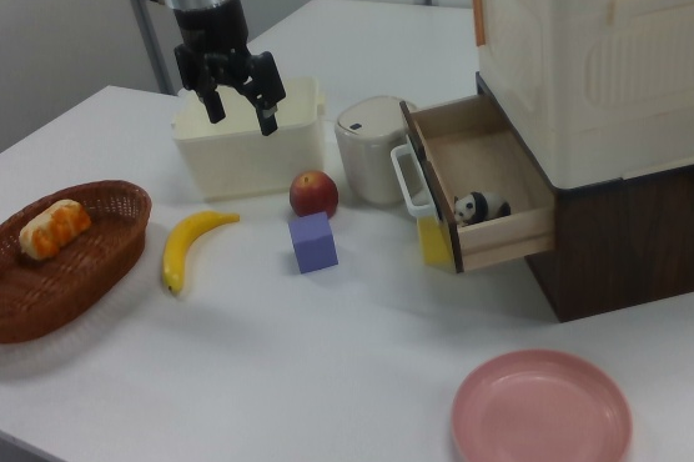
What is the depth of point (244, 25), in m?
0.87
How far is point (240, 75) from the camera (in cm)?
88.0
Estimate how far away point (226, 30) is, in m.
0.85
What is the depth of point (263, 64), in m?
0.86
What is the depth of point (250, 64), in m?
0.85
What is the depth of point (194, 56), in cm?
91.9
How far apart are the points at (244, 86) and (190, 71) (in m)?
0.10
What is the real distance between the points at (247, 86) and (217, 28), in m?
0.08
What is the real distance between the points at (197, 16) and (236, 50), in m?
0.06
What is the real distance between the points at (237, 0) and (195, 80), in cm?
14.2
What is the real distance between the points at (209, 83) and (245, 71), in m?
0.06
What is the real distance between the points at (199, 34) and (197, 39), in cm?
0.6
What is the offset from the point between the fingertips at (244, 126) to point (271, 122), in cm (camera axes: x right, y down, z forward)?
4.1, -0.2, -4.2
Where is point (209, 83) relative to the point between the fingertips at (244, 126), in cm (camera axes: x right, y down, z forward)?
-3.8, -5.2, -2.1
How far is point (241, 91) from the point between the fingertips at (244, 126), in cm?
7.4
